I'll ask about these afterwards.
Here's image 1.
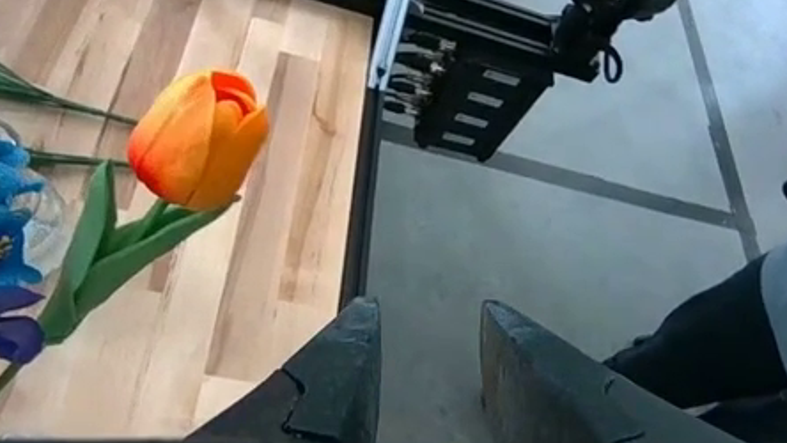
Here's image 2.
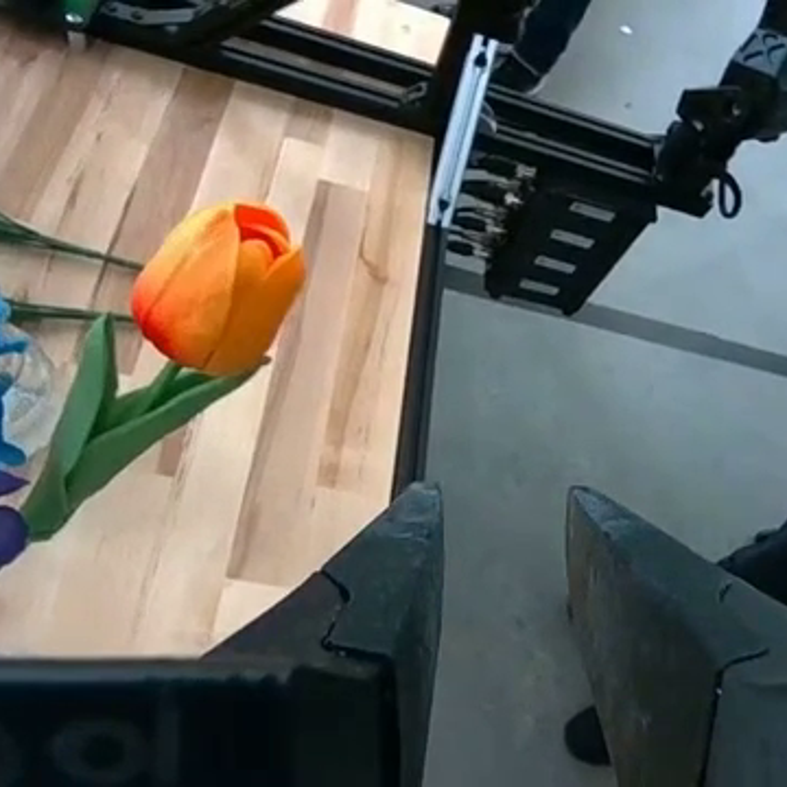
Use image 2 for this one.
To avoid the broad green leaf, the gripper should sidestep right.
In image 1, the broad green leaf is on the left.
